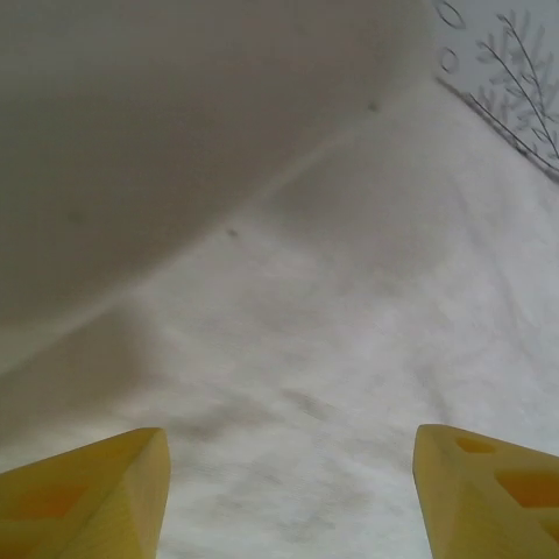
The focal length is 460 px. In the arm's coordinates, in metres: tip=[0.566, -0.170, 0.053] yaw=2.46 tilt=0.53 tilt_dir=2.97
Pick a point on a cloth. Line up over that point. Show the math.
Cloth: pixel (420, 282)
Going straight down, the gripper lands at: (242, 393)
Error right in the picture ≈ 0.057 m
Error up in the picture ≈ 0.024 m
Picture right, in the arm's axes = (cos(yaw), sin(yaw)) = (cos(2.46), sin(2.46)) = (-0.777, 0.630)
Picture up, in the arm's axes = (-sin(yaw), cos(yaw)) = (-0.630, -0.777)
Move = error right × picture right + error up × picture up = 0.057 × (-0.777, 0.630) + 0.024 × (-0.630, -0.777) = (-0.059, 0.017) m
Target = tip + move = (0.566, -0.170) + (-0.059, 0.017) = (0.507, -0.153) m
Distance to move = √((-0.059)² + 0.017²) = 0.061 m
Lined up already (within 0.02 m)? 0.061 ≥ 0.02, so no
